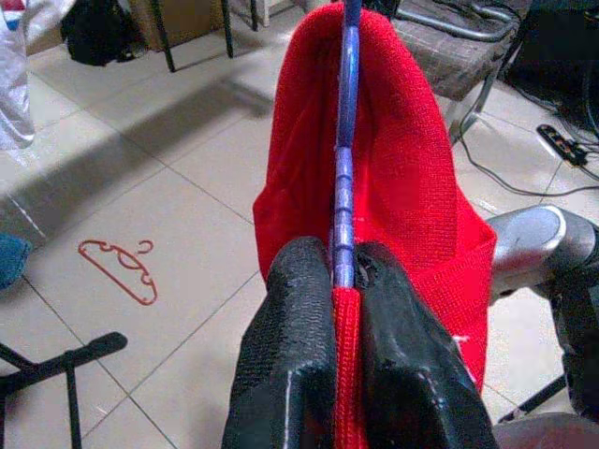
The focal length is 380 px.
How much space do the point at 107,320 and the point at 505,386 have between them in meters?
0.96

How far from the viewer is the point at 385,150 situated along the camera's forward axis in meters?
0.12

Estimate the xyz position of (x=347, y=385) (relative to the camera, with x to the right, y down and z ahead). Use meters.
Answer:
(0.007, 0.027, 0.063)

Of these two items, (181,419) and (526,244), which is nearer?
(526,244)

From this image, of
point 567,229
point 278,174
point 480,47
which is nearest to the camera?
point 278,174

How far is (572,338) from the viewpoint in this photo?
0.33m

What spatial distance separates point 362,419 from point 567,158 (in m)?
1.61

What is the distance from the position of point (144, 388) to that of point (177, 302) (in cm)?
21.0

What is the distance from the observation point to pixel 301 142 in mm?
135

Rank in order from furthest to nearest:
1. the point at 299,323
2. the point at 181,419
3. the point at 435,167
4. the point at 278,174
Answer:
the point at 181,419 > the point at 278,174 > the point at 435,167 > the point at 299,323

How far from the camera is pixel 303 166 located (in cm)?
13.7

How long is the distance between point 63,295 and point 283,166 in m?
1.03

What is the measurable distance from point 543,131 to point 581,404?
1.39m

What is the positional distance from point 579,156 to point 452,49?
2.356 feet

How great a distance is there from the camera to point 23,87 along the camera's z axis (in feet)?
2.06

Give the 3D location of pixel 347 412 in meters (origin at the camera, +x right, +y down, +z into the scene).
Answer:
(0.007, 0.031, 0.062)

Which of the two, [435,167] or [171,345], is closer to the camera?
[435,167]

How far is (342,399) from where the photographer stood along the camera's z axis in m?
0.06

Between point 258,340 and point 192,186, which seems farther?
point 192,186

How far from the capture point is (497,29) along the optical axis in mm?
1073

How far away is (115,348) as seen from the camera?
2.875 ft

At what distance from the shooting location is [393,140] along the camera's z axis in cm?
11.5

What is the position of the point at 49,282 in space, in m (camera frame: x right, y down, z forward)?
(-0.651, 0.147, 0.968)
